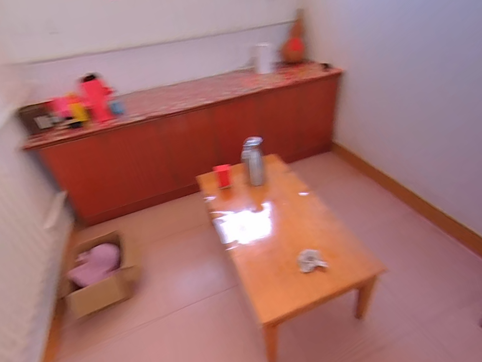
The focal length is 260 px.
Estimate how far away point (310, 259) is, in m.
1.16
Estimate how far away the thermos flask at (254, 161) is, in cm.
169.4
